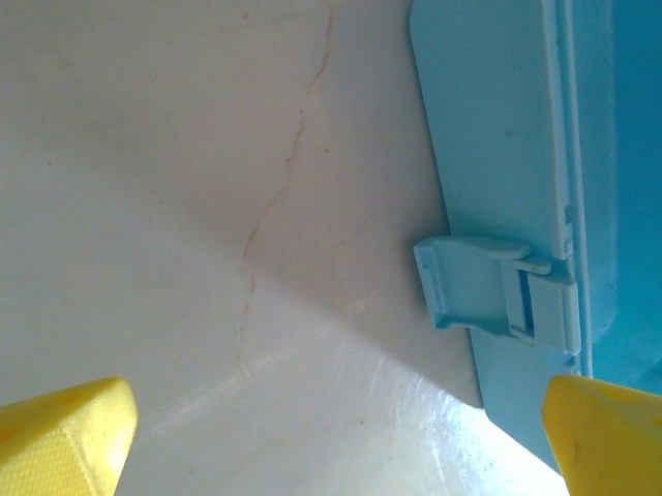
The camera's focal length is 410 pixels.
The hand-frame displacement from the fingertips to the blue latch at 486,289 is 65 millimetres to the right, 21 millimetres down and 82 millimetres forward.
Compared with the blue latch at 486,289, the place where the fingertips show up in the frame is lower.
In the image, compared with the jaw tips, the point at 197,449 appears lower.
